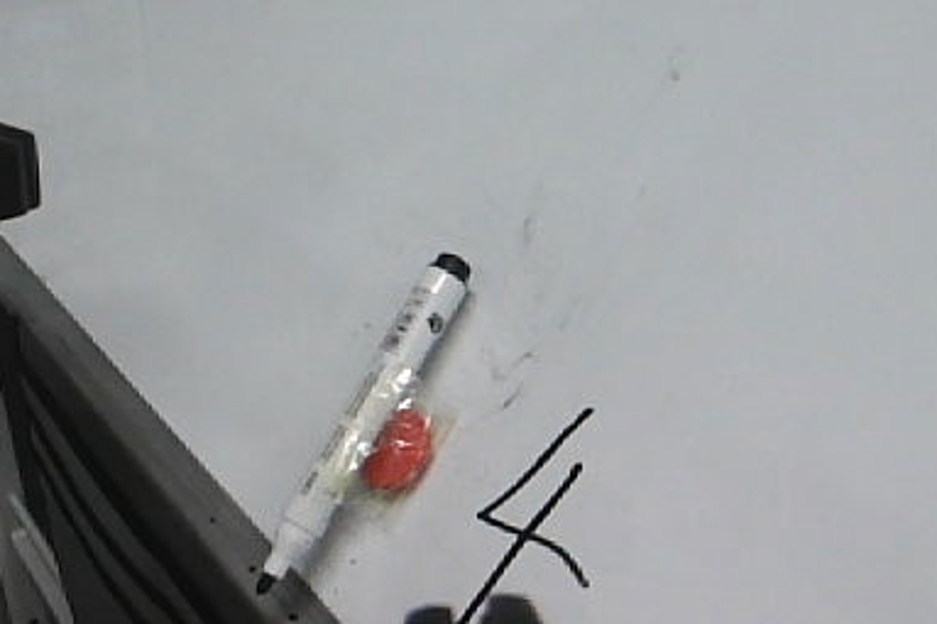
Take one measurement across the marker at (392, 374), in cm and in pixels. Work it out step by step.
Real size ≈ 12.3 cm
Endpoints: (272, 583), (459, 259)
Size in the image = √((459 - 272)² + (583 - 259)²) = 374 px
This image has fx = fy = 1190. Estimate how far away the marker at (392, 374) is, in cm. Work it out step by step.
Depth = focal length × real size / size in the image = 1190 × 12.3 / 374 = 39.1 cm
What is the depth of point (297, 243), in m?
0.486
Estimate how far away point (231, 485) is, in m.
0.449
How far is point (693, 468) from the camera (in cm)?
33.8
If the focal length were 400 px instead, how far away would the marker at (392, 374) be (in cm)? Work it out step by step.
Depth = focal length × real size / size in the image = 400 × 12.3 / 374 = 13.2 cm
